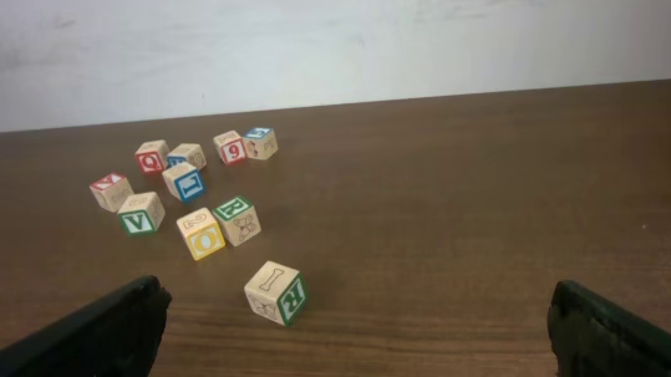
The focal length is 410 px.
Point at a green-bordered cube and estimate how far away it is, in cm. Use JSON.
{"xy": [276, 291], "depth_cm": 28.2}
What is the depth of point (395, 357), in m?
0.262
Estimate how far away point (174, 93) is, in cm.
66.3
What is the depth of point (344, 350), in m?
0.271
